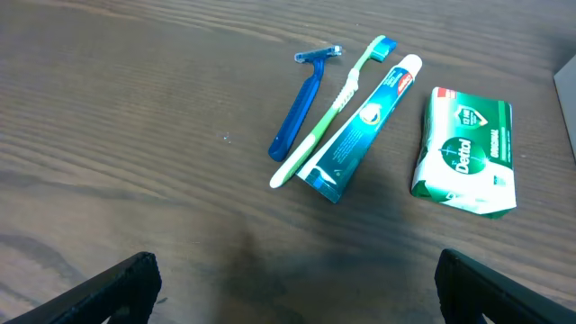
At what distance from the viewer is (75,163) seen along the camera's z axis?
22.2 cm

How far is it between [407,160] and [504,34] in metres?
0.192

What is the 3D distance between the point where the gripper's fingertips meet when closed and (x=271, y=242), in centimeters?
9.7

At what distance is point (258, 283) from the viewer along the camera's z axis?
0.177 m

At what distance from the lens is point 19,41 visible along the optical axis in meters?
0.295

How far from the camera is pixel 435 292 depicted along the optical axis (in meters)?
0.173

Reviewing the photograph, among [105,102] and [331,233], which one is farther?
[105,102]

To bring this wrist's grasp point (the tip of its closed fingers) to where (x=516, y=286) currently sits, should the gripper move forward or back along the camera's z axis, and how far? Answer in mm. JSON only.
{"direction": "back", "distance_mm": 28}

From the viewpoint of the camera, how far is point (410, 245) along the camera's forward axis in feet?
0.614

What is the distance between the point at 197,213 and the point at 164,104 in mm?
107

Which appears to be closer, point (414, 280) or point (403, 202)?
point (414, 280)

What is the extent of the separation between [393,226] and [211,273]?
12.1 cm

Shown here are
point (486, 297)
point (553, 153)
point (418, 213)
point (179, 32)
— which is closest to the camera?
point (486, 297)

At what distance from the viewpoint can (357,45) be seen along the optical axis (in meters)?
0.283

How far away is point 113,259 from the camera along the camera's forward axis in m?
0.186

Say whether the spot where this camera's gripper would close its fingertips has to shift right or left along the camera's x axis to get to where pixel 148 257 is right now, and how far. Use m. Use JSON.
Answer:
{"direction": "left", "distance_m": 0.043}

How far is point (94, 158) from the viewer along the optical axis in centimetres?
22.3

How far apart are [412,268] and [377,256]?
2.2cm

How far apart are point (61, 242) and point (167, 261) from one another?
0.075 meters

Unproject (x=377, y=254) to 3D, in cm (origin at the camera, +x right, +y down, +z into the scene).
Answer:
(5.5, 5.8, 18.5)

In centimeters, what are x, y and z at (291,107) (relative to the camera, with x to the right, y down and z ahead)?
(0.1, -4.6, 24.5)

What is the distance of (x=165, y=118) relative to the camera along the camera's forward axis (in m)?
0.242

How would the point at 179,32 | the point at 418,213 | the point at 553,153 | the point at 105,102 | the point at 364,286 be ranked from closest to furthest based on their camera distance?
the point at 364,286, the point at 418,213, the point at 553,153, the point at 105,102, the point at 179,32

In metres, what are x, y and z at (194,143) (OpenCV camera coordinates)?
(-0.075, -0.015, 0.229)

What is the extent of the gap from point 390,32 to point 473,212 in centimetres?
19.2

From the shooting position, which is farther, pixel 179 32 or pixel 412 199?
pixel 179 32

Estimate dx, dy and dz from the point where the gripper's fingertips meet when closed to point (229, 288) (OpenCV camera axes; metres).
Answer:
(-0.036, 0.042, 0.081)
